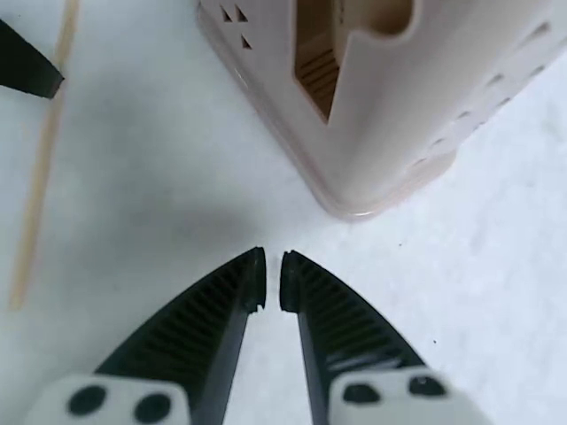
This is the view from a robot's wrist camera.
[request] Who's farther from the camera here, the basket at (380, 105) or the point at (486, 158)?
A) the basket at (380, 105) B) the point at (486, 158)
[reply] B)
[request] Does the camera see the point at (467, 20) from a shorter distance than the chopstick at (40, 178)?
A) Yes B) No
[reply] A)
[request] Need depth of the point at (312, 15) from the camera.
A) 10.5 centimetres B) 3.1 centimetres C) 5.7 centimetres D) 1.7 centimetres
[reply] A)
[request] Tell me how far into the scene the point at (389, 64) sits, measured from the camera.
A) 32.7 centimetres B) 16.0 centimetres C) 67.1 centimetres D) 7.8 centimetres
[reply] D)
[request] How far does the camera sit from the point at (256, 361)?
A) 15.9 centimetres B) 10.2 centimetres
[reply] A)
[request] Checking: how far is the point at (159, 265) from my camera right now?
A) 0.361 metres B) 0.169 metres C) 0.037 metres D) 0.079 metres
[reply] B)
